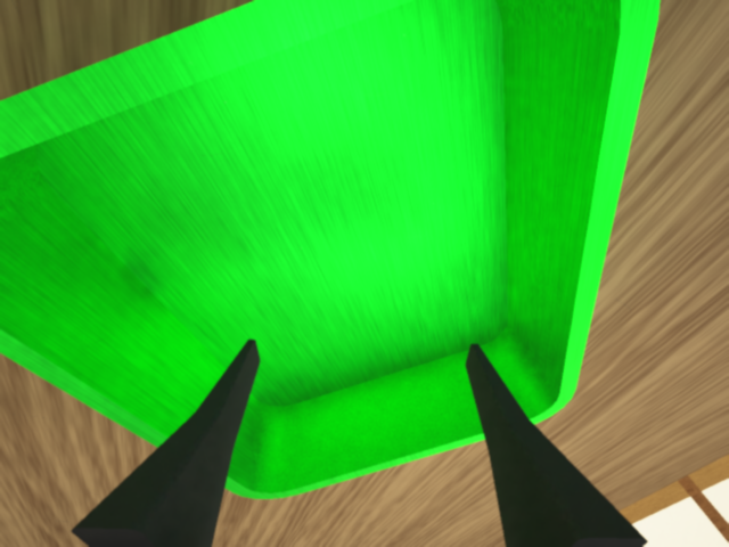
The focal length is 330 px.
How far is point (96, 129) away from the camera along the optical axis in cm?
11.0

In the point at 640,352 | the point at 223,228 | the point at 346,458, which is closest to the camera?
the point at 223,228

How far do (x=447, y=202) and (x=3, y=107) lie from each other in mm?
134

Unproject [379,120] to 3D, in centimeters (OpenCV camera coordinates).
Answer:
(0.6, -5.6, 12.2)

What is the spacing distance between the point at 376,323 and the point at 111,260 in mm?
127

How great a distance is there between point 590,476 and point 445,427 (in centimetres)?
39.3

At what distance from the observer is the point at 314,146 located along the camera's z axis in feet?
0.406

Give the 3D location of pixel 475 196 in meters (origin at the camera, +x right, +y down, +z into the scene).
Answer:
(0.049, -0.034, 0.147)

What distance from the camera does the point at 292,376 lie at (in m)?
0.205

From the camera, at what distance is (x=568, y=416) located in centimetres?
30.9

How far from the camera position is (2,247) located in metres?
0.097

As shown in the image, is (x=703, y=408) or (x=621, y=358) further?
(x=703, y=408)

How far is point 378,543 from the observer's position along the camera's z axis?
466mm

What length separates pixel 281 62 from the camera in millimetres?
106

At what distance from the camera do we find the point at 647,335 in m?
0.244

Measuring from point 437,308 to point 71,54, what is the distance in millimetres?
179

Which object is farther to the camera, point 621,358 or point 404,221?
point 621,358

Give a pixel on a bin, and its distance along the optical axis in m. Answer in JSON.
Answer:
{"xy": [324, 221], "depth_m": 0.143}
